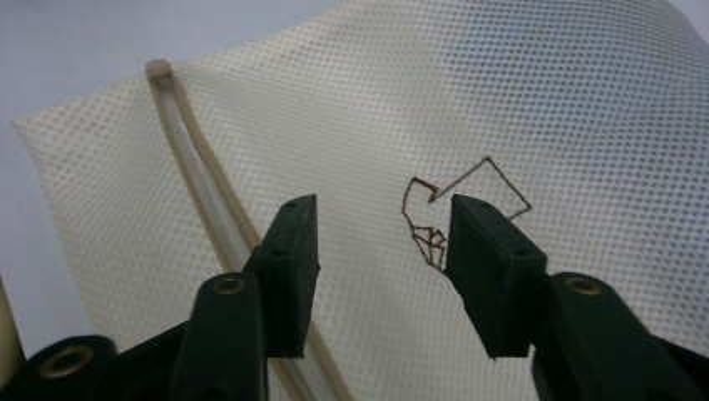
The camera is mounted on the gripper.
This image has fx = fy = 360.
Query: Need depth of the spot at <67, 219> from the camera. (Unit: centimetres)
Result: That's 16.3 cm.
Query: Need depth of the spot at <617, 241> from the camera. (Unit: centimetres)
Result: That's 17.6 cm.
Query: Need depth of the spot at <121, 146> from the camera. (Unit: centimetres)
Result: That's 17.5 cm.
